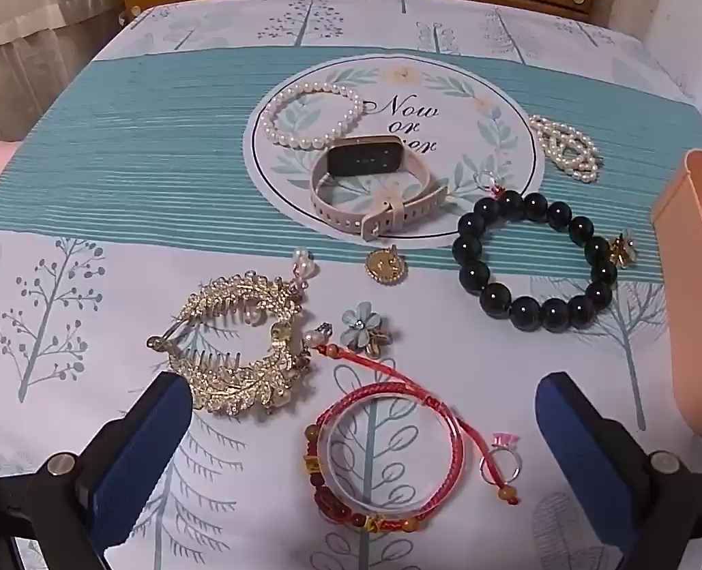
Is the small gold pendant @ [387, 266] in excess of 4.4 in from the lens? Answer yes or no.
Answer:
yes
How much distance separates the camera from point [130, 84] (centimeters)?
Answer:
31.3 cm
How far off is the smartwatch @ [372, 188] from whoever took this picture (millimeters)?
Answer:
237 mm
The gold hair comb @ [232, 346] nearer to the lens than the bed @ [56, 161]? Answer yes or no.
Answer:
yes
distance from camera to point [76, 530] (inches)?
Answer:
1.9 in
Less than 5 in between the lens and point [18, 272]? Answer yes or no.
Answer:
no
